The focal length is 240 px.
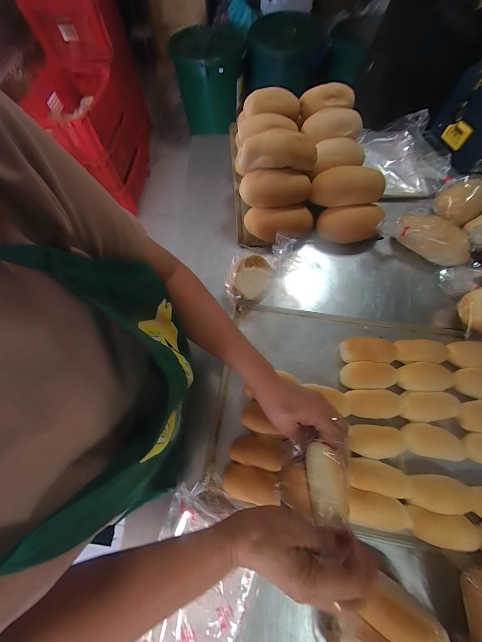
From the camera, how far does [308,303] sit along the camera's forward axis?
18.34 inches

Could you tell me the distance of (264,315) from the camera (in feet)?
1.479

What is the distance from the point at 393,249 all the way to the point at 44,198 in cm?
58.8

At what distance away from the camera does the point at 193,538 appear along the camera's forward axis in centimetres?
23.5

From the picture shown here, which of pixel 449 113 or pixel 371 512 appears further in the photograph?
pixel 449 113

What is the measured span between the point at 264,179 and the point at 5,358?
0.460 m

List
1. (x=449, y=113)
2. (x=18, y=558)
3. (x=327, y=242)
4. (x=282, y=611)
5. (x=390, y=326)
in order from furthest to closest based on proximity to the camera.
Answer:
(x=449, y=113) > (x=327, y=242) > (x=390, y=326) > (x=282, y=611) > (x=18, y=558)

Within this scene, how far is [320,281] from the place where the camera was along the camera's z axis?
0.478 m

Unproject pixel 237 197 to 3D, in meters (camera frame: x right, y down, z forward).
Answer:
(-0.009, -0.300, 0.569)

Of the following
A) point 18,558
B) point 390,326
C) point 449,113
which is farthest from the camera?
point 449,113

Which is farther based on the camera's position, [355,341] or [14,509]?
[355,341]

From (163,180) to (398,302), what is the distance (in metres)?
1.779

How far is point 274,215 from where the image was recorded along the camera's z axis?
472 millimetres

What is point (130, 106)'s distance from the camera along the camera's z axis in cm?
125.4

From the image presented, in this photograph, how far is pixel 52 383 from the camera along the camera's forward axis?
0.148 metres

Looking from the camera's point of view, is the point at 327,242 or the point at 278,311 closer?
the point at 278,311

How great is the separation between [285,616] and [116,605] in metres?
0.236

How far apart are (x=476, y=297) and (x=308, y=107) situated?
1.814ft

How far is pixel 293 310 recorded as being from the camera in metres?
0.453

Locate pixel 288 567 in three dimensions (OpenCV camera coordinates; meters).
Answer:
(0.041, 0.214, 0.204)

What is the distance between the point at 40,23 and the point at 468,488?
207.4cm

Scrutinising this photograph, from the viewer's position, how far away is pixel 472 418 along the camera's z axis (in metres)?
0.355

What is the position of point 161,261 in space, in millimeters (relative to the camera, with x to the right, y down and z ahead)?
(-98, -73, 289)
